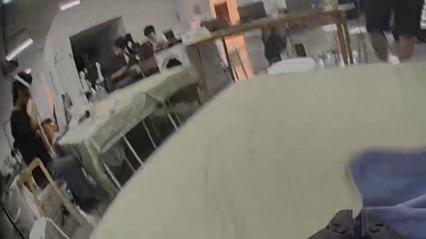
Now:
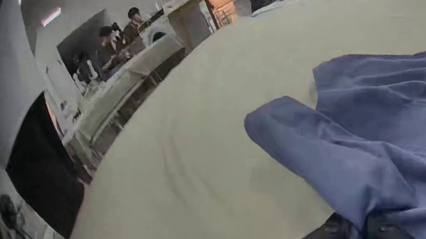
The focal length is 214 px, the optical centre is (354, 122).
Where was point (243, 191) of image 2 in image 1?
out of view
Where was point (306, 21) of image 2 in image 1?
[329, 96]
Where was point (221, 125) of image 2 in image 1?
[273, 188]
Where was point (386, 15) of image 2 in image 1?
[396, 103]
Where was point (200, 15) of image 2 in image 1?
[213, 48]
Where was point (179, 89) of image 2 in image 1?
[215, 140]
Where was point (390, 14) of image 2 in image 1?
[399, 102]
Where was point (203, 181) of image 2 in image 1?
[266, 231]
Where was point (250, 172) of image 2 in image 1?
[307, 228]
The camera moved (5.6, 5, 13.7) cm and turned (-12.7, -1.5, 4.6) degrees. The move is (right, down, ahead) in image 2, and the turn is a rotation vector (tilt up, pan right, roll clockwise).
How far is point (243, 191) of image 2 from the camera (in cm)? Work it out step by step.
Same point in image 1: out of view, so can't triangulate
Estimated depth ≈ 19.5 cm
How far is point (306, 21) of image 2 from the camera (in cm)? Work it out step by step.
Same point in image 1: (329, 96)
Lens distortion: too large to triangulate
Estimated depth ≈ 56.4 cm
